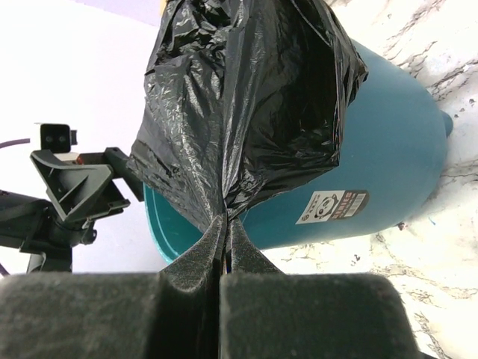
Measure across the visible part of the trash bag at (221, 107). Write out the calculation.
Real size: about 11.7 cm
Opposite edges: (145, 93), (342, 131)
Size in the image = sqrt((342 - 145)^2 + (131 - 93)^2) = 201 px
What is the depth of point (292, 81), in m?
0.145
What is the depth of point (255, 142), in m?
0.138
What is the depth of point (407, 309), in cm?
34.5
